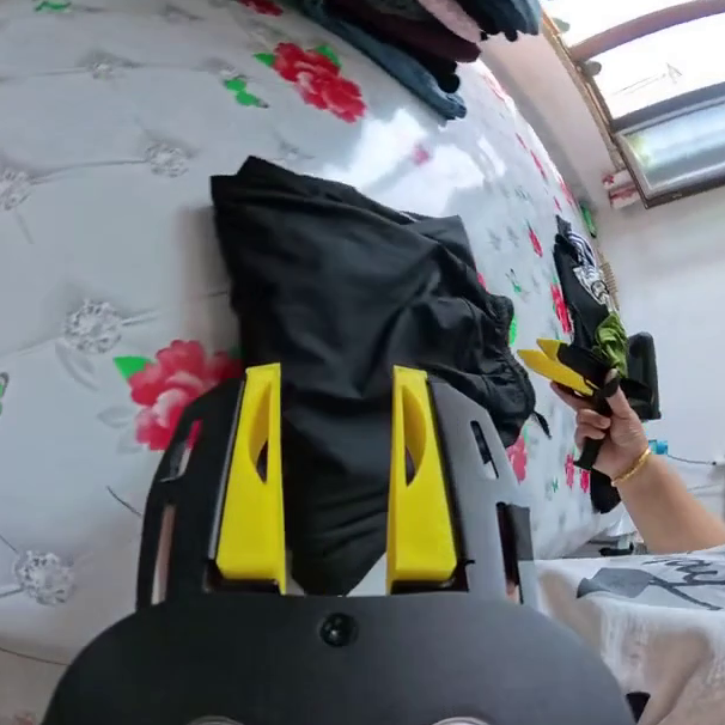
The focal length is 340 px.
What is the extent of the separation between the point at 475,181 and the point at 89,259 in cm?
69.5

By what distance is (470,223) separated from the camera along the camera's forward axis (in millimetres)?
547

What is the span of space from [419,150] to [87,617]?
26.74 inches

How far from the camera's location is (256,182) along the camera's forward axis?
223 mm

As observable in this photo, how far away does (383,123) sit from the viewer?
0.438 m

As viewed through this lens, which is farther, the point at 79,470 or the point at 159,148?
the point at 159,148

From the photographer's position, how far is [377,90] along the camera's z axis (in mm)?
458

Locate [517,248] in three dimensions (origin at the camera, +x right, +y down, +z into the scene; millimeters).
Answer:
(356, -261, 703)

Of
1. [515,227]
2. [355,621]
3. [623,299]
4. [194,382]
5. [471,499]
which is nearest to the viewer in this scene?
[355,621]

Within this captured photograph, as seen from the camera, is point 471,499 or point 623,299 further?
point 623,299

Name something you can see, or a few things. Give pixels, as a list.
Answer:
- flowered white bed (8, 262)
- window (700, 85)
- black pants (342, 288)

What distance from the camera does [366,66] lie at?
1.507 ft

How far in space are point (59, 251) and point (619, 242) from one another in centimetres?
292.1

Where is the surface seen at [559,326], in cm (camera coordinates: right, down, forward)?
(53.4, -9.9, 82.4)

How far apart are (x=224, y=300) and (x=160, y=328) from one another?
0.052m

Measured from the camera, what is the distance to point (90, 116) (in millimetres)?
169

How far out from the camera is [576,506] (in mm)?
762

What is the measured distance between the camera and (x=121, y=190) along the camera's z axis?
0.617ft
